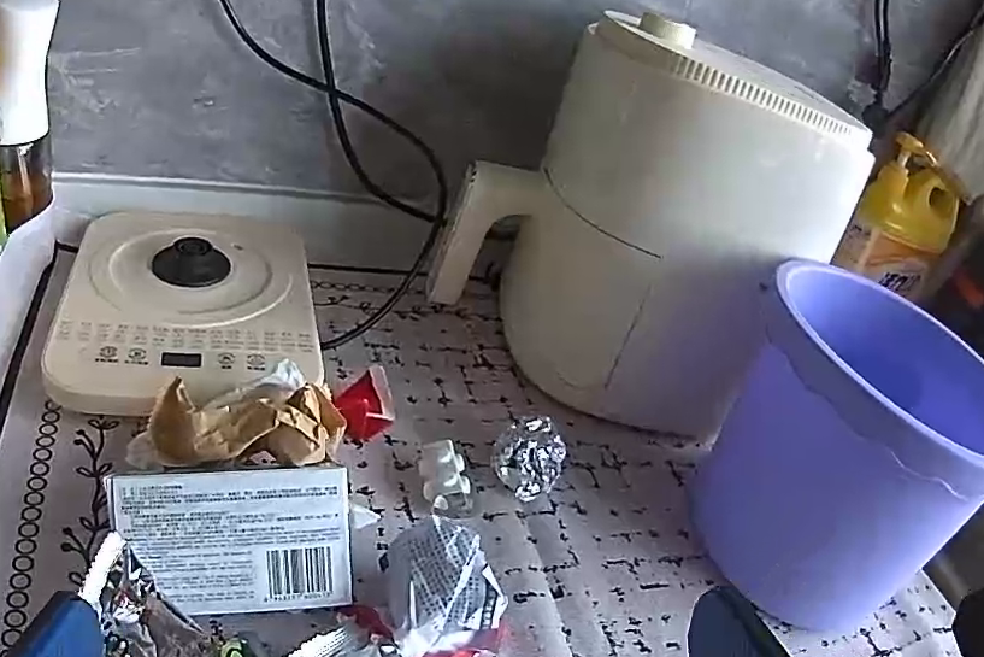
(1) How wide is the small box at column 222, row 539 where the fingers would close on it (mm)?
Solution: ~63 millimeters
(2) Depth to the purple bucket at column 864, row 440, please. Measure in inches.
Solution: ~11.8 inches
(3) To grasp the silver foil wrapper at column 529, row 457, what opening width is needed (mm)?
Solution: ~45 millimeters
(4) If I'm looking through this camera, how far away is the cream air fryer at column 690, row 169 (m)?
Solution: ~0.390 meters
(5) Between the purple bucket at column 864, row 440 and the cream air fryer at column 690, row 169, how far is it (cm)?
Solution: ~18.3 centimeters
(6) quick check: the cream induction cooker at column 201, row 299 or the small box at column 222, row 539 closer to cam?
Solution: The small box
